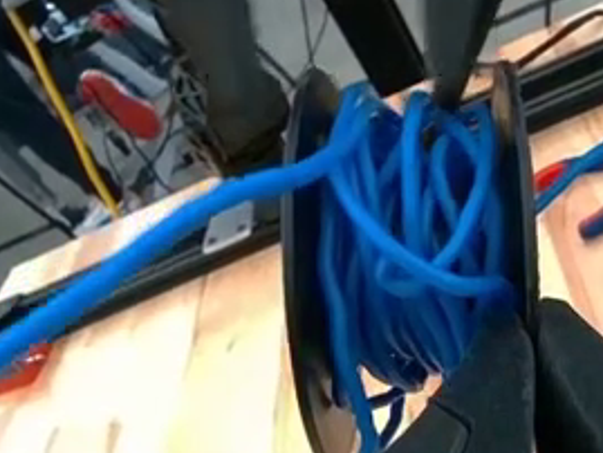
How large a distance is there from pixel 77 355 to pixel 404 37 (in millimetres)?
604

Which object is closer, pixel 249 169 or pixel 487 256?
pixel 487 256

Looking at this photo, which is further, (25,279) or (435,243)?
(25,279)

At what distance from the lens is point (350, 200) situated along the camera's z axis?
0.12m

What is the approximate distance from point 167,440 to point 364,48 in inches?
25.72

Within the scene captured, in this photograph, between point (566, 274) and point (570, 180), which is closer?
point (566, 274)

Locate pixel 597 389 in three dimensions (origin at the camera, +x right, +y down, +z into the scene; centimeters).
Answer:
(3.0, 1.7, 7.1)

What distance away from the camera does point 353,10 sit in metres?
1.02

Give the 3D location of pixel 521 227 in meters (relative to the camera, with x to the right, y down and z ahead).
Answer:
(0.033, 0.000, 0.106)

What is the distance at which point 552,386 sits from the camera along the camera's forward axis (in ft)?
0.26

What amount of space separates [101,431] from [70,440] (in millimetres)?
33

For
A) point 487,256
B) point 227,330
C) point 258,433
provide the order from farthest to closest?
point 227,330 > point 258,433 > point 487,256

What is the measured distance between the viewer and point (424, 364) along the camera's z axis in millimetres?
121

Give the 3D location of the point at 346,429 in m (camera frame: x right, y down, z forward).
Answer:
(0.008, 0.036, 0.130)

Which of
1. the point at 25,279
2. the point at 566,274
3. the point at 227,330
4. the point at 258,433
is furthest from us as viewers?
the point at 25,279

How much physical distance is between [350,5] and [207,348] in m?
0.57

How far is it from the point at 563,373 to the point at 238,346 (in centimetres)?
55.7

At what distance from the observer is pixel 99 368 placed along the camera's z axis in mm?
715

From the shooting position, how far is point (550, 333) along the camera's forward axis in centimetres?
8.7

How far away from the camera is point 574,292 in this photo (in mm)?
461

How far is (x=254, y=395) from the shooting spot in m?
0.56

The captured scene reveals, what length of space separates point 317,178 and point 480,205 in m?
0.03

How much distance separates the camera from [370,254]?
0.12 meters
